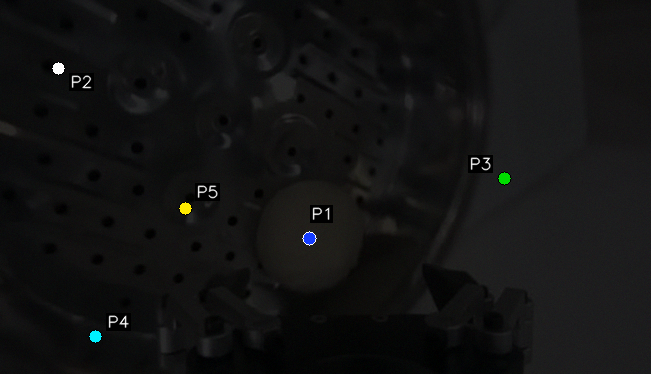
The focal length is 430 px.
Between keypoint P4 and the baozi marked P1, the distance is 0.134 m.
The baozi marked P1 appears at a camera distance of 0.254 m.
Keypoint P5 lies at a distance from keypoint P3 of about 0.508 m.
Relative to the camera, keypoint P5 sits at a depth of 0.259 m.
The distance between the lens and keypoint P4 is 0.241 m.
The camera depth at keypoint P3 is 0.626 m.
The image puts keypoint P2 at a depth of 0.209 m.
